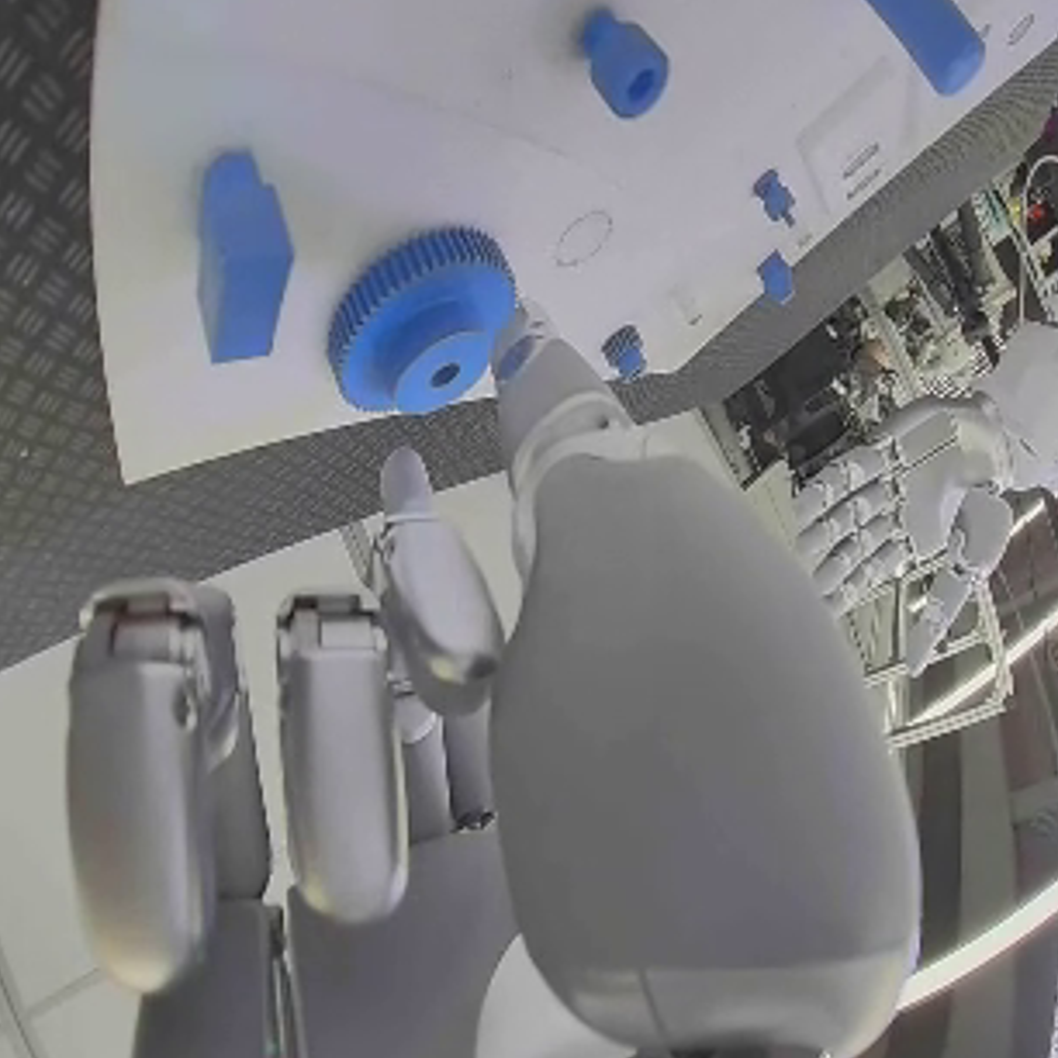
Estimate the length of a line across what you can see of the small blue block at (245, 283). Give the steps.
Actual size ~ 3.2 cm
Endpoints: (245, 150), (245, 357)
Size in pixels = 357 - 150 = 207 px
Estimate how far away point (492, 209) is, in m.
0.117
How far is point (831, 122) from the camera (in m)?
0.138
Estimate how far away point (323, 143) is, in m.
0.073
